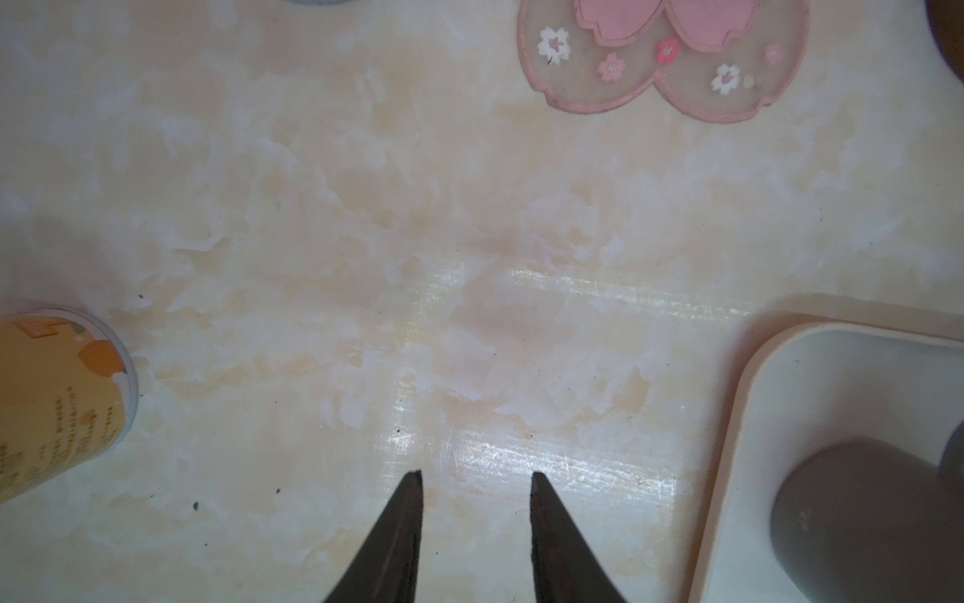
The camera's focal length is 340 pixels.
TCP aim correction toward the pink flower coaster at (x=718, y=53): Right: 0.10 metres / up: 0.11 metres
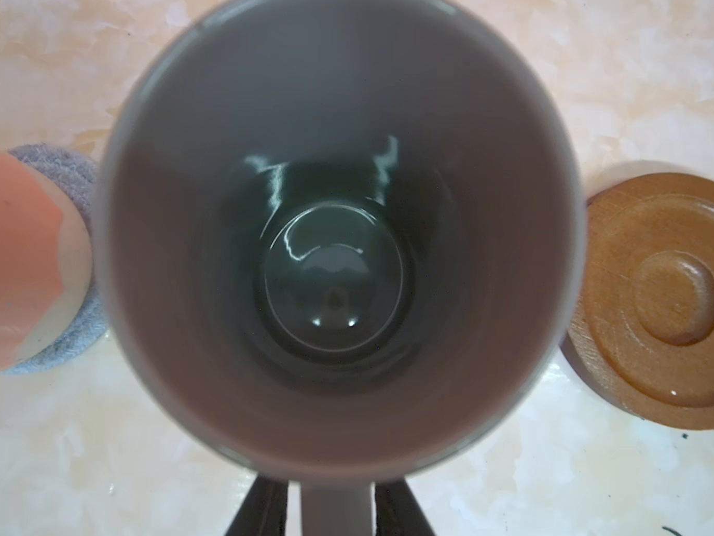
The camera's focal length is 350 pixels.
TCP aim correction toward the blue-grey coaster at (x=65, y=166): Left: 0.13 metres / up: 0.05 metres
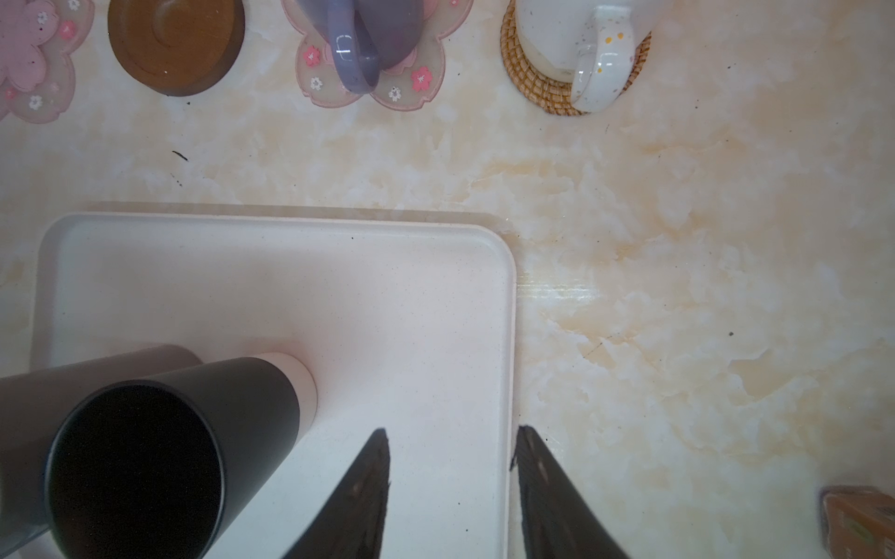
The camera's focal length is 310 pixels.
TCP aim correction toward the speckled white mug: Right: 0.07 metres / up: 0.12 metres
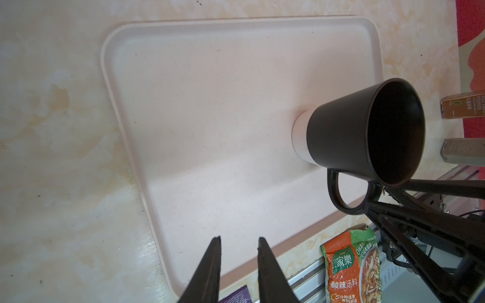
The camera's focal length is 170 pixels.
TCP aim correction toward the tray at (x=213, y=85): Left: 0.03 metres / up: 0.06 metres
